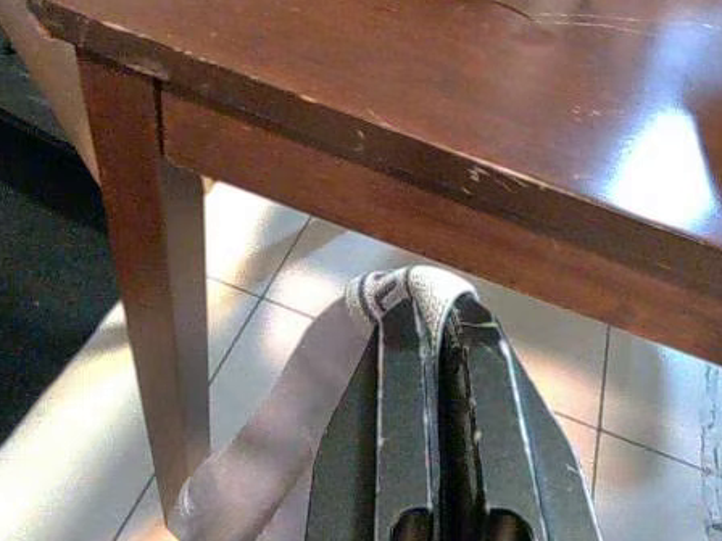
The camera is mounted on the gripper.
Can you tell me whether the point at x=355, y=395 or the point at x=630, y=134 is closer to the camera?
point at x=355, y=395
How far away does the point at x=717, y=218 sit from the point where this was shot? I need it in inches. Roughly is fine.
11
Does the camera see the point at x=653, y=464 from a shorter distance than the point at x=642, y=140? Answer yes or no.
No
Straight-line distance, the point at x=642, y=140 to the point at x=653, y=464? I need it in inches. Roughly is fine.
34
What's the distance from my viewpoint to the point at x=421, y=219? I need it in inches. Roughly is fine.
13
